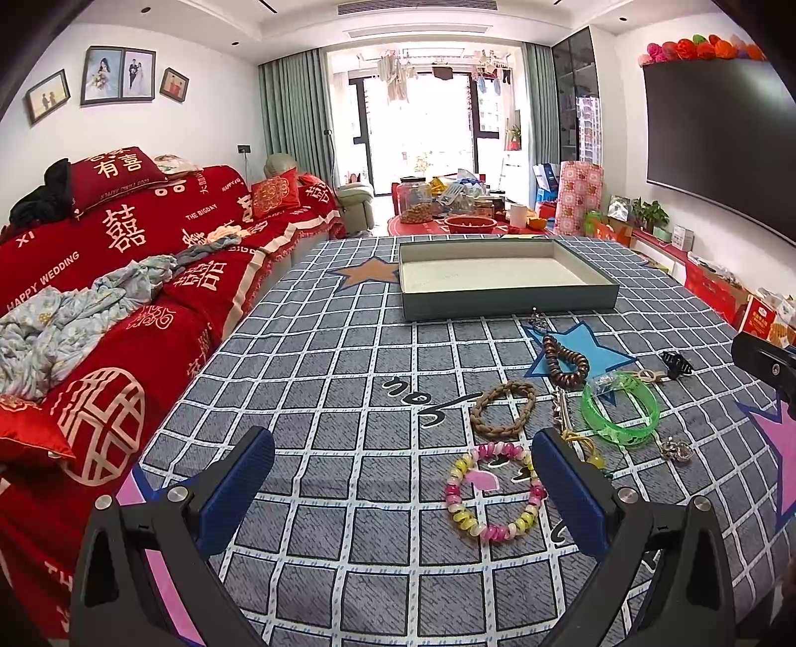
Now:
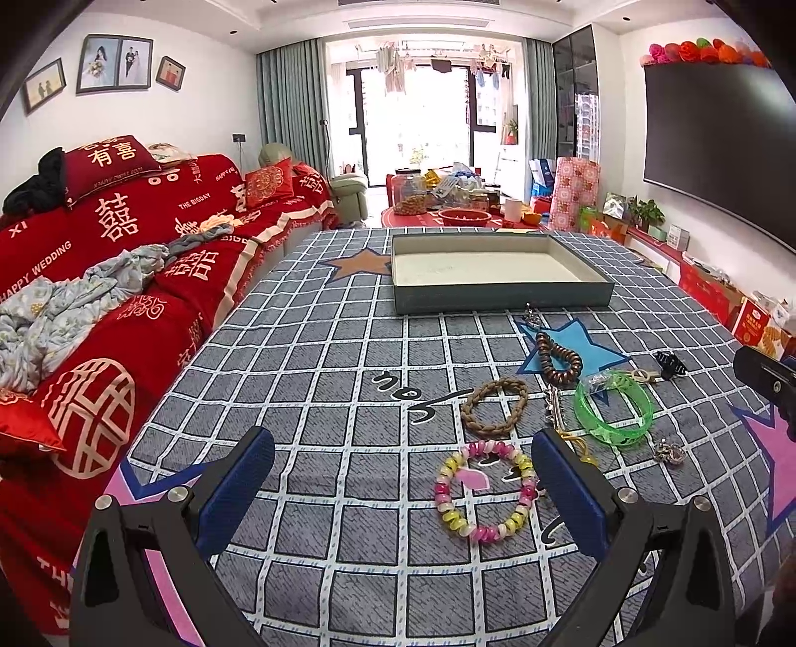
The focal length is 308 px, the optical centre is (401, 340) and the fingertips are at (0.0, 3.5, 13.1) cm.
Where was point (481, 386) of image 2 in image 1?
[489, 390]
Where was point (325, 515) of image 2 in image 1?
[337, 518]
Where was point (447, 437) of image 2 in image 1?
[457, 440]
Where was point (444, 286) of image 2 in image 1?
[451, 292]
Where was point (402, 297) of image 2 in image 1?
[411, 304]
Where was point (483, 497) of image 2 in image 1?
[493, 498]
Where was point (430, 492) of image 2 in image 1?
[441, 493]
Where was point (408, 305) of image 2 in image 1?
[416, 312]
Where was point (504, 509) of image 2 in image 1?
[514, 509]
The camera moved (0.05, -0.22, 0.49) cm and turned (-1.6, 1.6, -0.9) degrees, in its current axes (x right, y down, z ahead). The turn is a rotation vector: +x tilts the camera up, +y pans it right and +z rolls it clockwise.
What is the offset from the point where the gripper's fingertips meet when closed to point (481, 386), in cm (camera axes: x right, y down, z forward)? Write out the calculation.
In image 1: (489, 390)
Lens distortion: small
Corrected for the turn = (489, 390) rotated by (1.6, -1.6, 0.9) degrees = (479, 382)
Shift in y = 382 - 386 = -4 px, too small to triangulate
Depth ≈ 24.4 cm
Right of the camera ≈ 6.5 cm
Down from the camera ≈ 3.8 cm
Offset = (right, down, depth) - fingertips = (6.5, 3.8, 24.4) - (0.0, 3.5, 13.1) = (6.5, 0.3, 11.3) cm
Between the fingers? no
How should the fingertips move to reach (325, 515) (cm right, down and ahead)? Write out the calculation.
In image 1: (337, 518)
Lens distortion: too large to triangulate
Depth ≈ 15.9 cm
Right of the camera ≈ -4.6 cm
Down from the camera ≈ 10.5 cm
Offset = (right, down, depth) - fingertips = (-4.6, 10.5, 15.9) - (0.0, 3.5, 13.1) = (-4.6, 7.0, 2.8) cm
Between the fingers? no
